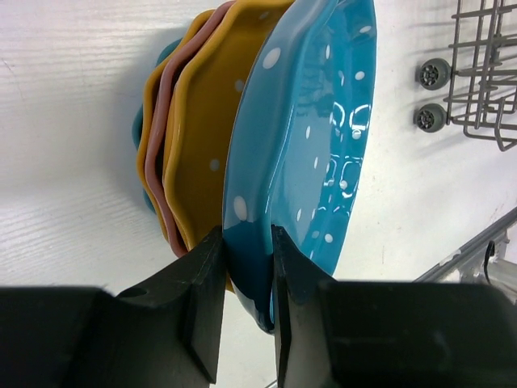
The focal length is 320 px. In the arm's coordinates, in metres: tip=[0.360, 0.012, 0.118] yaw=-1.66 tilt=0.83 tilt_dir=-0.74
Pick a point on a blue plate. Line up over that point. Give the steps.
Blue plate: pixel (307, 154)
Spot straight below the gripper: (170, 186)
Error right in the picture ~ 0.068 m
Error up in the picture ~ 0.028 m
Picture right, in the arm's axes = (cos(yaw), sin(yaw)) = (cos(-1.66), sin(-1.66)) = (-0.089, -0.996)
Picture up, in the arm's axes = (-sin(yaw), cos(yaw)) = (0.996, -0.089)
Move = error right * picture right + error up * picture up = 0.068 * (-0.089, -0.996) + 0.028 * (0.996, -0.089) = (0.022, -0.070) m
Target = tip + move = (0.360, 0.012) + (0.022, -0.070) = (0.382, -0.058) m
Length of the move = sqrt(0.022**2 + (-0.070)**2) = 0.073 m
Already lined up (within 0.02 m)? 0.073 >= 0.02, so no
